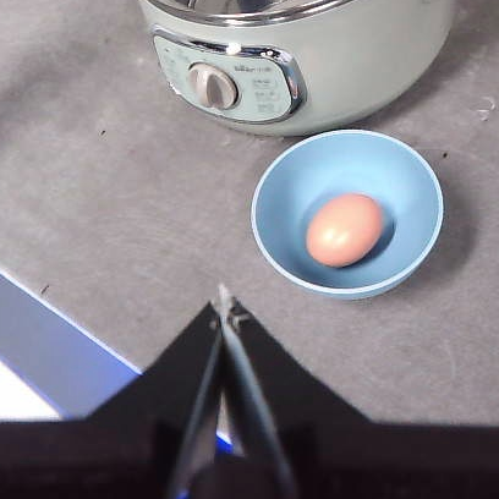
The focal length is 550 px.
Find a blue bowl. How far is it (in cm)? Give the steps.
Position in the image: (330, 165)
Edges: (266, 171), (429, 253)
Size in pixels = √((429 - 266)² + (253 - 171)²) = 182 px
True size ≈ 11.9 cm
Distance = focal length · true size / size in pixels = 550 · 11.9 / 182 = 36.0 cm
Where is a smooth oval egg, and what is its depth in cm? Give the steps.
Position in the image: (344, 230)
Edges: (315, 259), (373, 201)
Size in pixels = √((373 - 315)² + (259 - 201)²) = 82 px
True size ≈ 5.5 cm
Distance = focal length · true size / size in pixels = 550 · 5.5 / 82 = 36.9 cm
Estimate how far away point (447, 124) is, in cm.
42.7
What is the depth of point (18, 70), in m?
0.594
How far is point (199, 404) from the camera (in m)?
0.090
